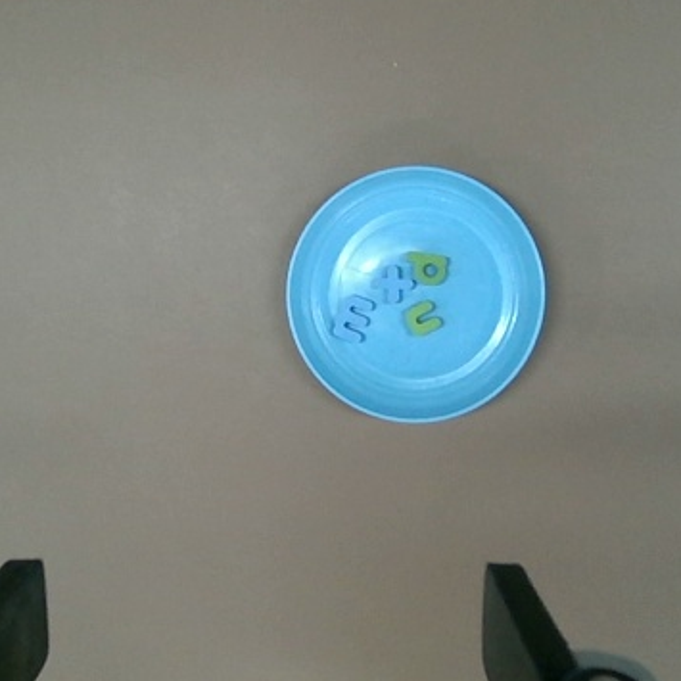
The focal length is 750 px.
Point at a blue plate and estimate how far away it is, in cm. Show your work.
Location: (461, 365)
Endpoints: (286, 295), (545, 295)
Size in pixels = 545 - 286 = 259 px
Actual size ~ 20.0 cm
Depth = focal length * actual size / size in pixels = 750 * 20.0 / 259 = 57.9 cm
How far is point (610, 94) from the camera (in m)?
0.565
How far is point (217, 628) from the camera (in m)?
0.657
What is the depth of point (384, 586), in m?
0.627
